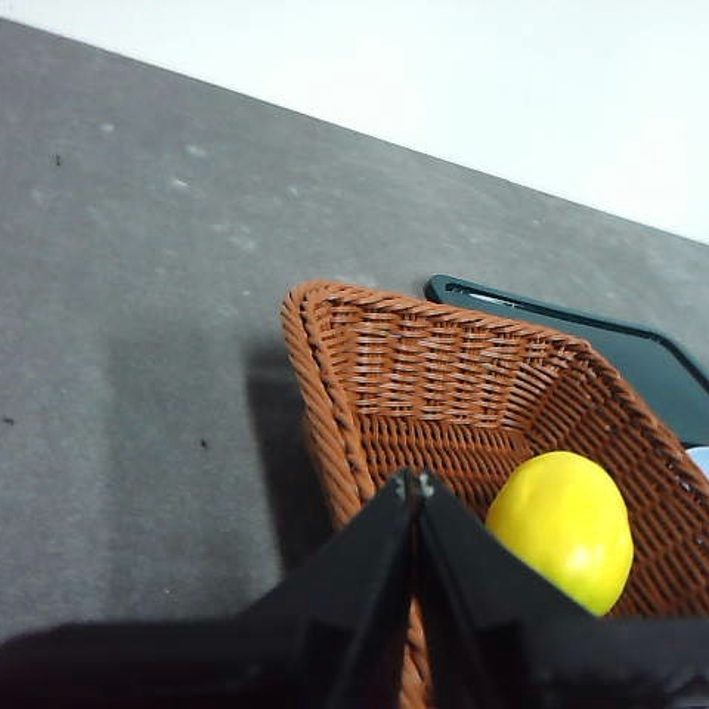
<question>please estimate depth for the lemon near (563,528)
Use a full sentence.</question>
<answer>The camera depth at the lemon near (563,528) is 23.9 centimetres.</answer>
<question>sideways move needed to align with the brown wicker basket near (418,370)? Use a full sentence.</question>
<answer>Lining my fingers up with the brown wicker basket near (418,370) takes a sideways move of 0.2 centimetres right.</answer>
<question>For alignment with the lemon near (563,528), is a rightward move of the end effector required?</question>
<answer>Yes.</answer>
